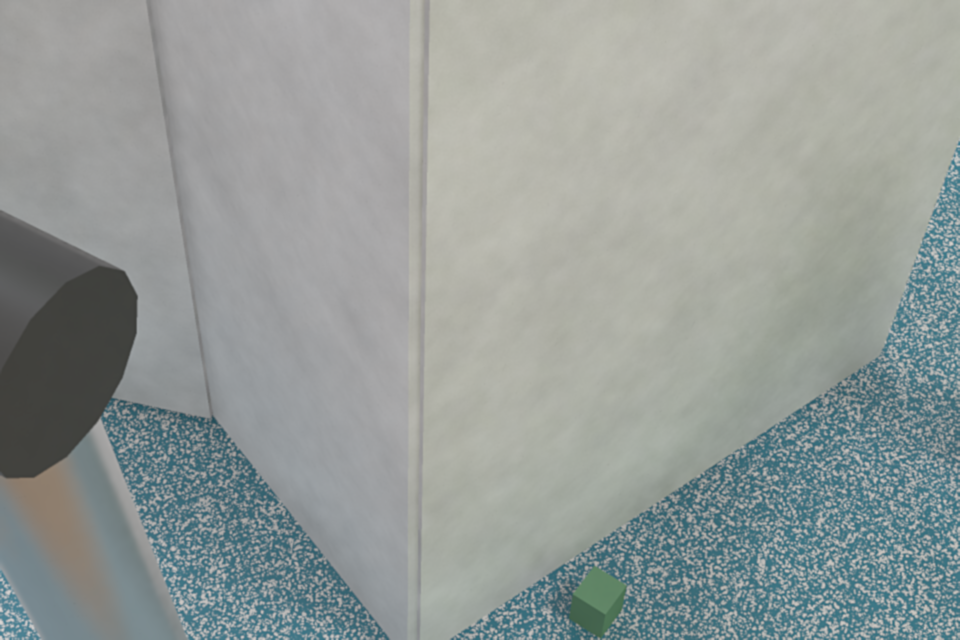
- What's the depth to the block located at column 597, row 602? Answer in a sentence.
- Its depth is about 1.140 m.
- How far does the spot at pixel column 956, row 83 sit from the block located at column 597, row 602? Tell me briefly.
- Somewhere around 0.407 m.
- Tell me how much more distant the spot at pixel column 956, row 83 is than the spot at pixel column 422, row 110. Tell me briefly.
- Close to 0.325 m.
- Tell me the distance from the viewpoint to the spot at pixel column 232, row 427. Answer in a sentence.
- It's 1.234 m away.
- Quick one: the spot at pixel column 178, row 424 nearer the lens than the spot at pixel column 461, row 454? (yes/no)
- No.
